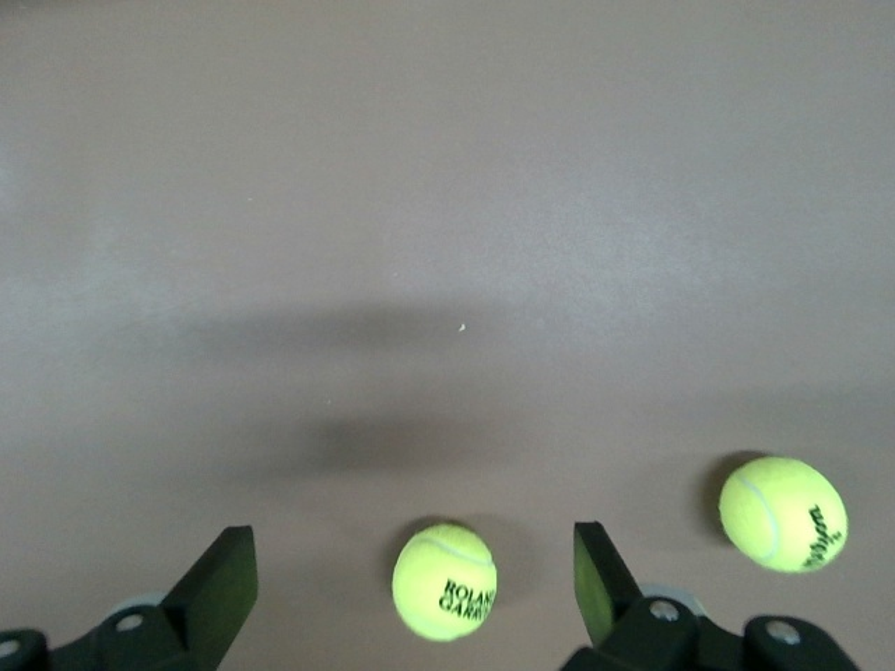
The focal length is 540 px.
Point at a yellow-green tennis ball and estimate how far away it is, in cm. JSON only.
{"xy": [445, 572], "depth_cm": 32.6}
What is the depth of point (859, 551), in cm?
36.6
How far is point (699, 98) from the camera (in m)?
0.35
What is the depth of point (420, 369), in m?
0.38
